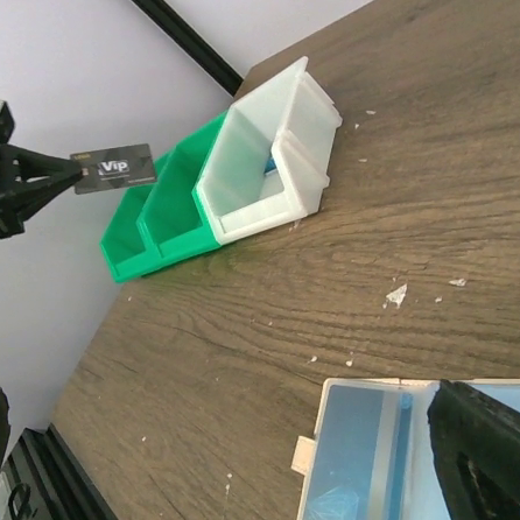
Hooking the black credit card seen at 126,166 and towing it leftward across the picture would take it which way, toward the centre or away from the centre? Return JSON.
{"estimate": "away from the centre"}

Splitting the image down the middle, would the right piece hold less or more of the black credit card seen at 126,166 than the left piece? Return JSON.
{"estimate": "less"}

